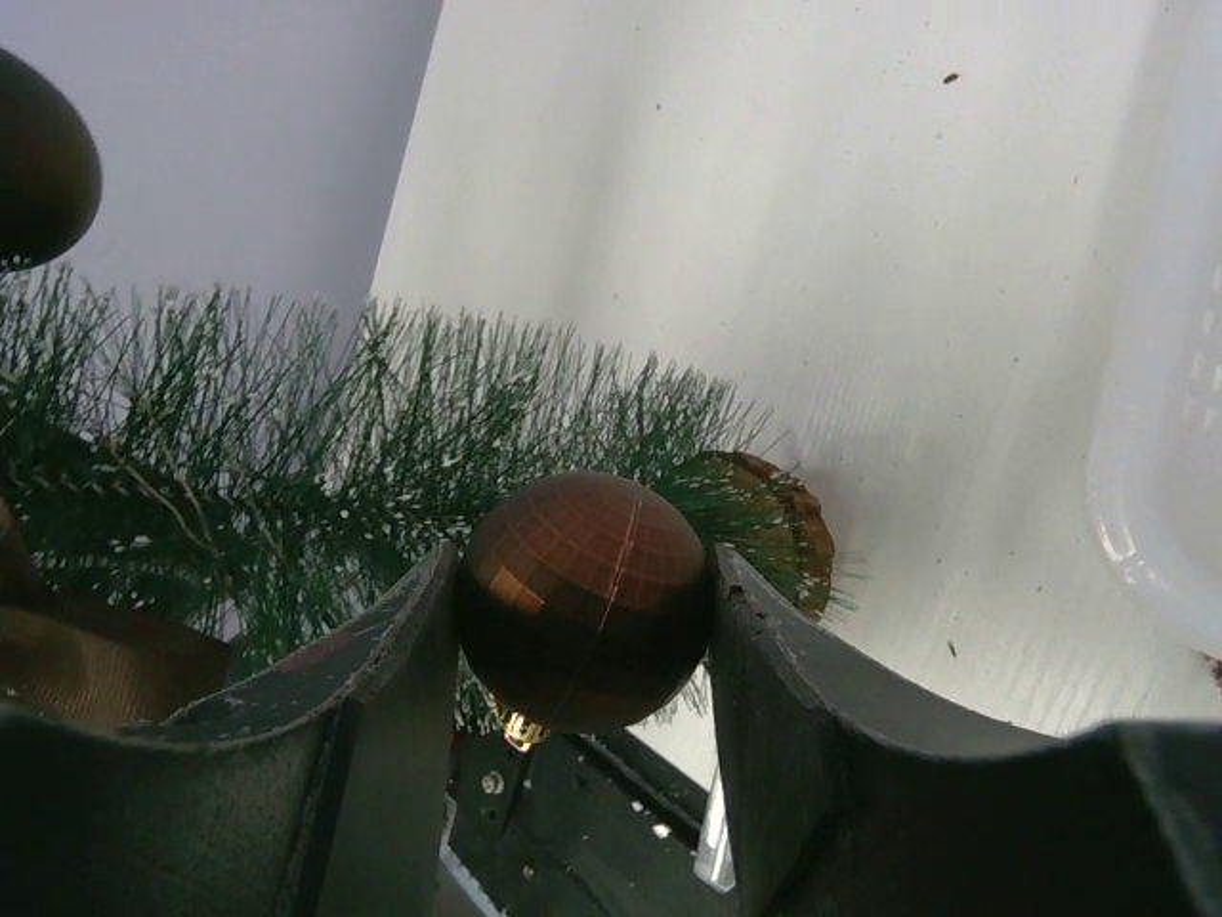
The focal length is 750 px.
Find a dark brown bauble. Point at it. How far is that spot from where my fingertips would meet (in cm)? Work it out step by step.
Where the fingertips would meet: pixel (592, 566), depth ~ 14.9 cm
Dark brown bauble: pixel (583, 602), depth ~ 12.1 cm
Ahead = object depth - fingertip depth = 12.1 - 14.9 = -2.8 cm
Right of the fingertips ~ -0.1 cm
Down from the fingertips ~ 0.2 cm
Straight-line distance = sqrt(ahead**2 + right**2 + down**2) = sqrt((-2.8)**2 + (-0.1)**2 + 0.2**2) = 2.8 cm
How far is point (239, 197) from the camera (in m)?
0.619
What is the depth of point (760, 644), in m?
0.096
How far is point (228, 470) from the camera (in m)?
0.176
